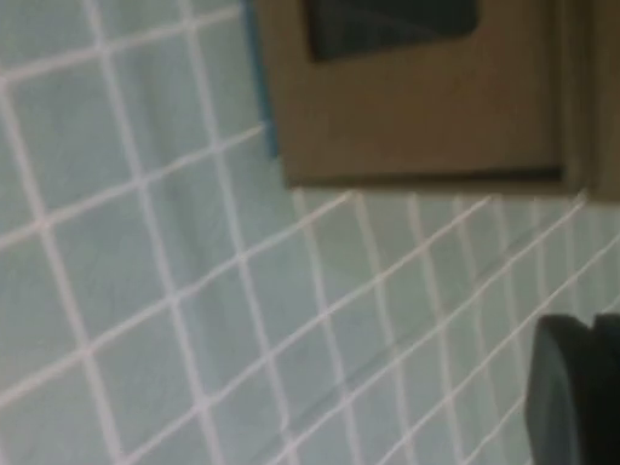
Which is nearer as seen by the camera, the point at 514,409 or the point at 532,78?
the point at 532,78

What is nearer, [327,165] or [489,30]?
[489,30]

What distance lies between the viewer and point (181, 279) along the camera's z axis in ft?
1.003

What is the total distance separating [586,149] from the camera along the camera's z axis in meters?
0.234

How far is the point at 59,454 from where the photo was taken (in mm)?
273

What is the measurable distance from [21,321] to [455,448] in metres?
0.287

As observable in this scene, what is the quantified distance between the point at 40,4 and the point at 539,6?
16.8 centimetres

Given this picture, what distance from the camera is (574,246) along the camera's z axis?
1.761 feet

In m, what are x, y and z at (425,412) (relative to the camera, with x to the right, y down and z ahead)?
(0.067, 0.105, 0.427)

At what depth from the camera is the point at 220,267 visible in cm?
32.0

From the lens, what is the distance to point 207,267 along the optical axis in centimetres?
31.5

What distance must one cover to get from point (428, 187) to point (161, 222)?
10.8 cm

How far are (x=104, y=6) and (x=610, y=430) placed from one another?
255 mm

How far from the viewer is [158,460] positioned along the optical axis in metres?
0.302

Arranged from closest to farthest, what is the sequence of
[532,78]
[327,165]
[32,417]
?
[532,78], [32,417], [327,165]

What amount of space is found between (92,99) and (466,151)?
0.139m

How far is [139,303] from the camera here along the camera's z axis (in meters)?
0.293

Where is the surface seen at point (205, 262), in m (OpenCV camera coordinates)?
(-0.045, 0.013, 0.313)

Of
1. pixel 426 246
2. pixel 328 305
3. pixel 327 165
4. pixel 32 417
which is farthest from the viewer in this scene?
pixel 426 246

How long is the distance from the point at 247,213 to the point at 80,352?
94mm

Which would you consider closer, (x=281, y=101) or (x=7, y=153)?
(x=7, y=153)

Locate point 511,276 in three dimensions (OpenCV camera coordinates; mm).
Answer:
(132, 29, 481)

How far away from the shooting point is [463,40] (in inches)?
9.61
